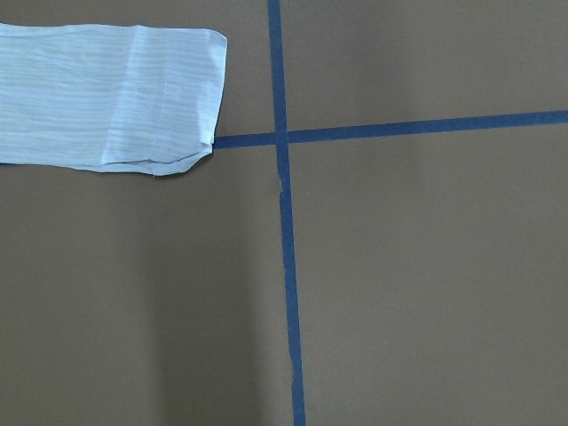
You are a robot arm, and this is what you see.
Work out how far pixel (249,19) is from the camera's viewpoint.
[A] 238 mm
[B] 337 mm
B
What's the distance from my viewpoint to pixel (41,108)?
[A] 681 mm
[B] 177 mm
[C] 347 mm
C
What distance separates pixel (453,52) from the camera?
[A] 711 mm
[B] 331 mm
B
dist pixel (49,82) to pixel (453,52)?
[A] 336 mm
[B] 685 mm
[C] 165 mm
A
Guess how far pixel (74,317) is from the lens.
[A] 350 mm
[B] 617 mm
A
